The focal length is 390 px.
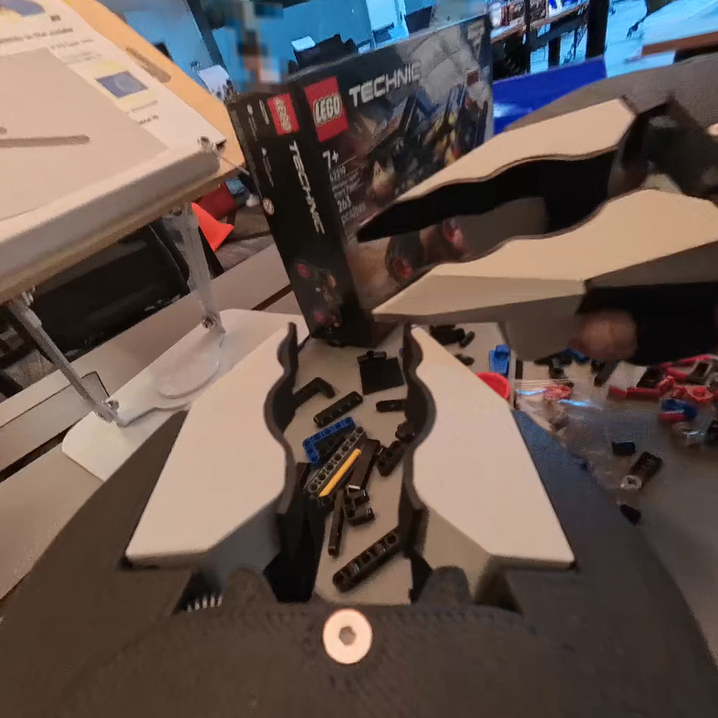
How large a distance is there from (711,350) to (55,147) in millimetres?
371

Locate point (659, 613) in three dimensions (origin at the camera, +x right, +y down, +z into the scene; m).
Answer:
(0.043, 0.036, 0.055)

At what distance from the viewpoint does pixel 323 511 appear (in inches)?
8.69

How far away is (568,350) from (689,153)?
0.157 metres

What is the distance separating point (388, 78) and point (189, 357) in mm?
299

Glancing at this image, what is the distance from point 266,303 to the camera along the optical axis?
466 millimetres

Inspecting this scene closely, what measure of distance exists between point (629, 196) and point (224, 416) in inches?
5.26

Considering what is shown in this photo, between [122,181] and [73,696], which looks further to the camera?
[122,181]

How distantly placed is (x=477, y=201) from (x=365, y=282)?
0.159 metres

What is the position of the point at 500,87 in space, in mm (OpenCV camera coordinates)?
(206, -397, 581)

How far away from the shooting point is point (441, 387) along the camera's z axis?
0.329 feet

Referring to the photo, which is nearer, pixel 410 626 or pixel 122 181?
pixel 410 626

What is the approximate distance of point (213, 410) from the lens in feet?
0.300

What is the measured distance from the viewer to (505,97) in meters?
0.584

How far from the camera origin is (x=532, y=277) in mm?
115

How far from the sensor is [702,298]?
0.108m

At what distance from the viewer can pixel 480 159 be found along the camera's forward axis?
14.5 cm

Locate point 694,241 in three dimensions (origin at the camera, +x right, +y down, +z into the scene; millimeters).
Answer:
(91, -32, 108)

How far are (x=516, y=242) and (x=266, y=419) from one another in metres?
0.093

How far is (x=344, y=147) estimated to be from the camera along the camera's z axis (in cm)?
25.8
